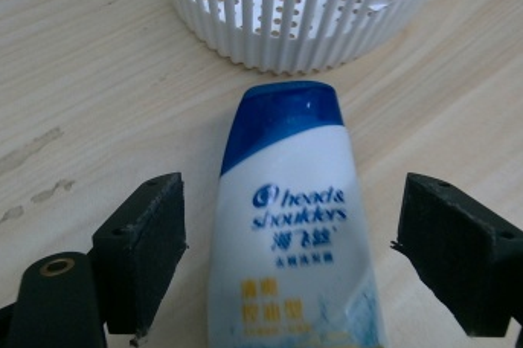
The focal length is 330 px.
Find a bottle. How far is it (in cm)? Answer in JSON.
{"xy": [293, 298], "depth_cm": 10.4}
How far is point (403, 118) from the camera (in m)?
0.168
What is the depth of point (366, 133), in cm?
16.4
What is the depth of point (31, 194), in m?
0.146
